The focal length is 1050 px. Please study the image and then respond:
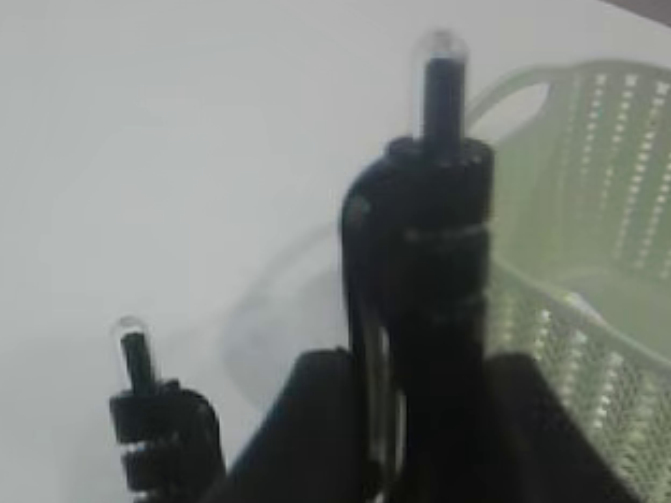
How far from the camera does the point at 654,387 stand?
0.904 feet

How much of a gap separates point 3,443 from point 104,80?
0.229 metres

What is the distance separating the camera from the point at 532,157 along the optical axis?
39.7 centimetres

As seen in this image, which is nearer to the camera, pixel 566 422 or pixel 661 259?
pixel 566 422

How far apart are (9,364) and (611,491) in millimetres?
320

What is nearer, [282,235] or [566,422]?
[566,422]

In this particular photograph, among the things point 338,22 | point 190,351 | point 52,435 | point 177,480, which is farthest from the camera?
point 338,22

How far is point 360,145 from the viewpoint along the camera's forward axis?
50.7 cm

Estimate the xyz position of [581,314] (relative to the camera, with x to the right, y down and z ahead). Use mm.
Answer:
(66, 17, 282)

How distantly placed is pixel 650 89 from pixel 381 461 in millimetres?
323

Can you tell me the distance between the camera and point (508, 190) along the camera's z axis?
392 millimetres

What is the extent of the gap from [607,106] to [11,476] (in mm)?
250

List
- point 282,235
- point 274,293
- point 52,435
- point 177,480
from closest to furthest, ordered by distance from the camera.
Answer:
point 177,480, point 52,435, point 274,293, point 282,235

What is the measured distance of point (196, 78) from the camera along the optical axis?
1.770 ft

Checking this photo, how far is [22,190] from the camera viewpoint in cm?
45.5

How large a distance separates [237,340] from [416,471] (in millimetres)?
288

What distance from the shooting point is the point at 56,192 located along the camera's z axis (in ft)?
1.494

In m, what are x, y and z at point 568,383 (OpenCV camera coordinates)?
(0.065, 0.037, 0.298)

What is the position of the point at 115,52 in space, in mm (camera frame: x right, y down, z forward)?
(-115, -104, 553)

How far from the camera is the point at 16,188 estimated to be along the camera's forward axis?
0.455 m

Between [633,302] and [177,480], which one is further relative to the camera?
[633,302]

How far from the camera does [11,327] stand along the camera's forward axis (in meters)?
0.392
